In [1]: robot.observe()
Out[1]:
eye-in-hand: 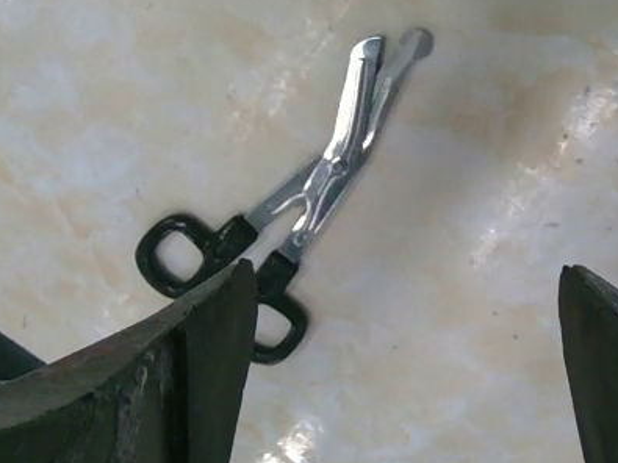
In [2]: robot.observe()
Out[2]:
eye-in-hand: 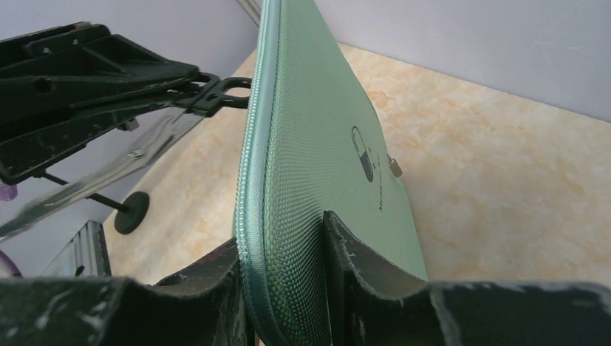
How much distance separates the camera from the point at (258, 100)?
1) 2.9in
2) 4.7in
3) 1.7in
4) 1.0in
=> 2) 4.7in
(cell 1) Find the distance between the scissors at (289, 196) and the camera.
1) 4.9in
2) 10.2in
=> 2) 10.2in
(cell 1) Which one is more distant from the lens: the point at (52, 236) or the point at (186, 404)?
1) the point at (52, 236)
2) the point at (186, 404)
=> 1) the point at (52, 236)
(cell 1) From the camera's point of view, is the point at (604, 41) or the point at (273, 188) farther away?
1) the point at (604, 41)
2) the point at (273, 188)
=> 2) the point at (273, 188)
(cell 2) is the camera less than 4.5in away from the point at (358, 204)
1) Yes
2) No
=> 2) No
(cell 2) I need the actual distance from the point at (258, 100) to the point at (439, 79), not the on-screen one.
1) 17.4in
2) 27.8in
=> 1) 17.4in
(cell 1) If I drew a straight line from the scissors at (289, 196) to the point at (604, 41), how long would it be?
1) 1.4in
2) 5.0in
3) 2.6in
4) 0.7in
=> 2) 5.0in
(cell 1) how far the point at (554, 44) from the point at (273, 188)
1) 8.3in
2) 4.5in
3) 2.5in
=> 2) 4.5in
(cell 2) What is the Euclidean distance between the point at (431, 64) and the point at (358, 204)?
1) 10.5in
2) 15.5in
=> 2) 15.5in
